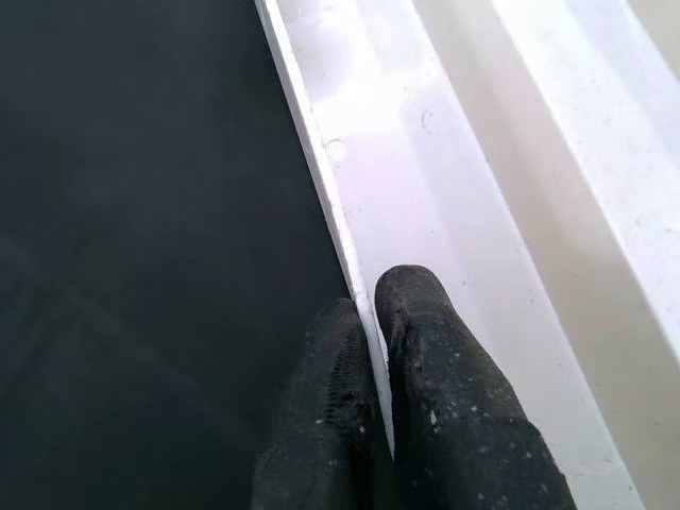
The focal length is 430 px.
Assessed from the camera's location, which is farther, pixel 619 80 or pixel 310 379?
pixel 619 80

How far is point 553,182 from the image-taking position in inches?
6.81

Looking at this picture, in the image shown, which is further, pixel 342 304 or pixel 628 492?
pixel 628 492

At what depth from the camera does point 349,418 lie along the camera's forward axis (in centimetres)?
6.3

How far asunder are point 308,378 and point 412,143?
14.4 centimetres

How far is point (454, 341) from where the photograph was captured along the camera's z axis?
67 mm

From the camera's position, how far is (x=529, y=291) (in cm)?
17.1

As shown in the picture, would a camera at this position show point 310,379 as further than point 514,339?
No

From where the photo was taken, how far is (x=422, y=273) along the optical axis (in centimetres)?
9.0

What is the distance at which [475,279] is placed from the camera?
17.4cm

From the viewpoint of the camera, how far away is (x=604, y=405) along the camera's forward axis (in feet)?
0.51

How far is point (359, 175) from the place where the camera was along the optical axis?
18.3 centimetres

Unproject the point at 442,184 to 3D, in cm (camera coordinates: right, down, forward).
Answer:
(4.4, -2.8, 18.5)

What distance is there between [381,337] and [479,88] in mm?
145

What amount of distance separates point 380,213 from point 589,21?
132 mm

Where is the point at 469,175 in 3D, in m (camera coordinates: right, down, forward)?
(0.056, -0.032, 0.186)

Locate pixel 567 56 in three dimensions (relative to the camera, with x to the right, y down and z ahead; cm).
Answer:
(10.0, -8.5, 18.8)

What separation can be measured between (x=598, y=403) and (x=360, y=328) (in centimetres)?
12.7

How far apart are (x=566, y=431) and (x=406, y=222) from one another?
9.7 centimetres

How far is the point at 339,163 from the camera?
0.18 metres

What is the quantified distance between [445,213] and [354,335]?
0.386 ft
